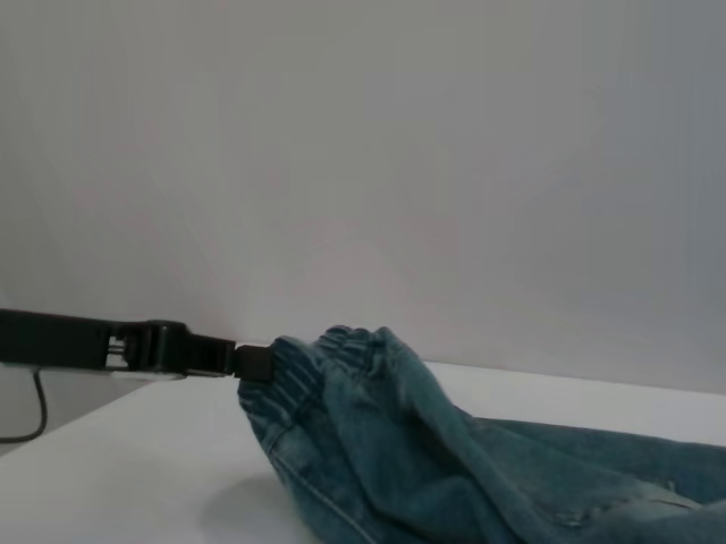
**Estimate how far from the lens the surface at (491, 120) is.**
18.1 inches.

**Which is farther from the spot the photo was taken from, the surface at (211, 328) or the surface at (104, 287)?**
The surface at (104, 287).

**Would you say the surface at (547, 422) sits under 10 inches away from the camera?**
No.

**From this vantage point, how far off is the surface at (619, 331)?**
18.5 inches.

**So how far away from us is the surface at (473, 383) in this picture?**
22.1 inches.

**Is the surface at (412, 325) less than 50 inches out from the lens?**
Yes.

